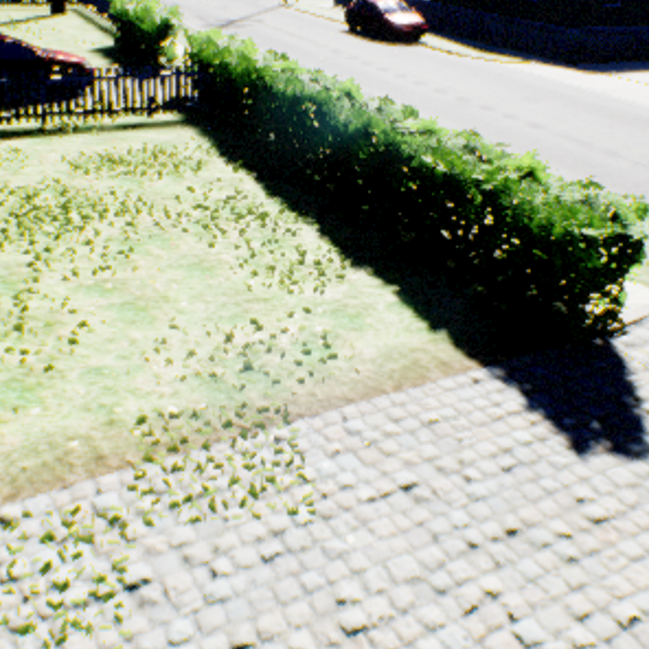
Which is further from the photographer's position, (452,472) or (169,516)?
(452,472)

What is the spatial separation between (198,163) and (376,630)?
10729 millimetres

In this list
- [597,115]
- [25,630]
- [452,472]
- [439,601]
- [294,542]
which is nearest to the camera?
[25,630]

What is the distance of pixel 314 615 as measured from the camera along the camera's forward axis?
5546mm

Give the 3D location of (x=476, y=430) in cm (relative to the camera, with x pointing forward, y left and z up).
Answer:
(748, -155, -103)

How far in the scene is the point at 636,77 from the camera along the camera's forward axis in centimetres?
2615

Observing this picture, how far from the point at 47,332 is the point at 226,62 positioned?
10145mm

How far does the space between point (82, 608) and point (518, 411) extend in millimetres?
4674

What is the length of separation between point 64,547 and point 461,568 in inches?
125

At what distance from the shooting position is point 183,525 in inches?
242

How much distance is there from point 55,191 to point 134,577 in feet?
27.3

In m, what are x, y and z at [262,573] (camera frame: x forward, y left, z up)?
(5.82, 0.50, -1.89)

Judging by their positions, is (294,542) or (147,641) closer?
(147,641)

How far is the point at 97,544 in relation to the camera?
592 cm

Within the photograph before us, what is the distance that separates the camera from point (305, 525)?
6.26 m

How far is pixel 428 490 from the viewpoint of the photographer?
6.72 m

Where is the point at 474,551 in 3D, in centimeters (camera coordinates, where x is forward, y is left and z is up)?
(616, -123, -182)

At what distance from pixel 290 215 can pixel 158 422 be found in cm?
575

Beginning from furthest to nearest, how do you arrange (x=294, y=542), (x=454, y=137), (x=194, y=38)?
(x=194, y=38) > (x=454, y=137) > (x=294, y=542)

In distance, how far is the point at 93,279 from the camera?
968cm

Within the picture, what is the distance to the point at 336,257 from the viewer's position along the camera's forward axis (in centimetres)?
1078

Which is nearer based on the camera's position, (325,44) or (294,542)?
(294,542)

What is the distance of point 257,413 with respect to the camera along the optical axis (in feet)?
24.5
